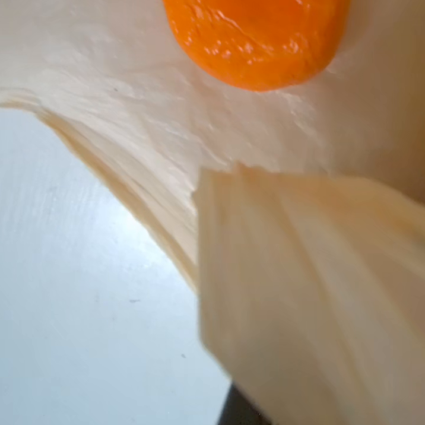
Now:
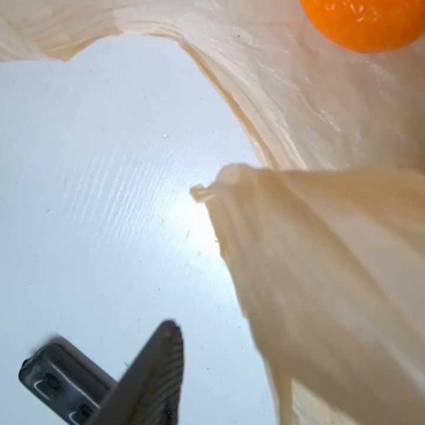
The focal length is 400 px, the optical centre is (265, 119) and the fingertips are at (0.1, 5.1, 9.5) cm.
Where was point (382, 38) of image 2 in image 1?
[283, 76]
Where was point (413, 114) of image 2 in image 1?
[337, 147]
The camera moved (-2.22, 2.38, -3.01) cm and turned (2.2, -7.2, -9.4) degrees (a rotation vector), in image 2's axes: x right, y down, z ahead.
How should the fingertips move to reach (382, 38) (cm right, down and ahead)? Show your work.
Match in image 1: (283, 76)
Lens distortion: small
Without the rotation = (283, 76) rotated by (-2.2, 7.2, 9.4) degrees = (339, 99)
Disparity in y = 99 - 38 = 61 px
Pixels from centre = 99 - 119 = -20 px
Depth = (focal length · move down - pixels from centre · move ahead) / disparity = (400 · 2.38 - (-20) · (-3.01)) / 61 = (952 - 60.2) / 61 = 891.8 / 61 = 14.6 cm
Right of the camera ≈ 4.3 cm
Down from the camera ≈ -2.8 cm
From the fingertips = (right, down, depth) - fingertips = (4.3, -2.8, 14.6) - (0.1, 5.1, 9.5) = (4.2, -7.9, 5.1) cm
If I closed now, would that point be between the fingertips? no
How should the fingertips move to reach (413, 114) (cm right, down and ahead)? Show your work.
Match in image 1: (337, 147)
Lens distortion: small
Without the rotation = (337, 147) rotated by (-2.2, 7.2, 9.4) degrees = (383, 180)
Disparity in y = 180 - 114 = 66 px
Pixels from centre = 180 - 119 = 61 px
Depth = (focal length · move down - pixels from centre · move ahead) / disparity = (400 · 2.38 - 61 · (-3.01)) / 66 = (952 - (-183.61)) / 66 = 1135.61 / 66 = 17.2 cm
Right of the camera = (x - centre x) · depth / focal length = (413 - 265) · 17.2 / 400 = 6.4 cm
Down from the camera = (y - centre y) · depth / focal length = (114 - 119) · 17.2 / 400 = -0.2 cm
From the fingertips = (right, down, depth) - fingertips = (6.4, -0.2, 17.2) - (0.1, 5.1, 9.5) = (6.3, -5.3, 7.7) cm
If I closed now, would that point be between the fingertips? no
